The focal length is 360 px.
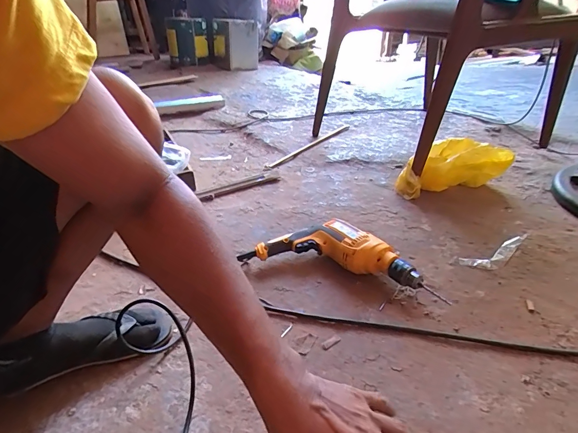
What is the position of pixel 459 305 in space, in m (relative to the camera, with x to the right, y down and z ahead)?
(0.299, 0.156, 0.631)

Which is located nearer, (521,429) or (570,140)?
(521,429)

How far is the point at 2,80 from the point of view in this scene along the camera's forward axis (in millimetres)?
213

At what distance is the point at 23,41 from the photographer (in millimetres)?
209

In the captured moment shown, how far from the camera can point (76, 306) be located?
670 mm

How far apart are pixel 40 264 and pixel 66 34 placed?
27.7 centimetres

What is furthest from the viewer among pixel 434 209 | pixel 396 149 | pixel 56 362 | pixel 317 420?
pixel 396 149

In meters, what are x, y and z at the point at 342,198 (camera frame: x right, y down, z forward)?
(0.148, -0.051, 0.991)

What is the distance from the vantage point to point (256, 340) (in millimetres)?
302

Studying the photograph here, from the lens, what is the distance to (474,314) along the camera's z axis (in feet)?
1.999

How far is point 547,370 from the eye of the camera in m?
0.514

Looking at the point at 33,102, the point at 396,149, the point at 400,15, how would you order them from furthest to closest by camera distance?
the point at 396,149
the point at 400,15
the point at 33,102

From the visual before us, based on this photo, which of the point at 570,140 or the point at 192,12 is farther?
the point at 192,12

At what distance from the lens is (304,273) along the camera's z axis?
72.7 cm

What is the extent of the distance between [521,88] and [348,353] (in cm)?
242.7

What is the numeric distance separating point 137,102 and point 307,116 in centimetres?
120.9

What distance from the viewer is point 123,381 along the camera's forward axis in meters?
0.525

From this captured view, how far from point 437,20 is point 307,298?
81.8 centimetres

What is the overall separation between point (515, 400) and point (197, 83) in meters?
1.918

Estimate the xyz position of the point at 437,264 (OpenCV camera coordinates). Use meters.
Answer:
(0.301, 0.096, 0.727)

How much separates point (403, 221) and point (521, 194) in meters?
0.363

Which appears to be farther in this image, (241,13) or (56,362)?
(241,13)

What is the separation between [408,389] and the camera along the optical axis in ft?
1.642
